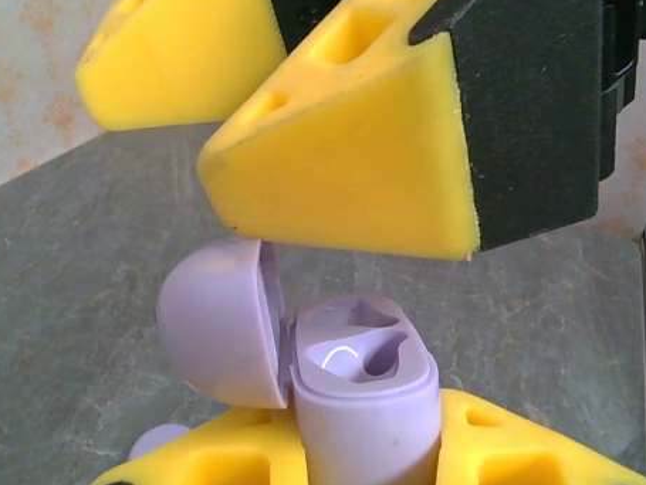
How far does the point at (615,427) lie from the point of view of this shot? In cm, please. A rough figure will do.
45
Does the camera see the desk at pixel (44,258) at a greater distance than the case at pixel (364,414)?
yes
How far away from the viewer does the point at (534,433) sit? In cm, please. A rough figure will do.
7
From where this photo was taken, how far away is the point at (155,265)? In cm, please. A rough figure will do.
57
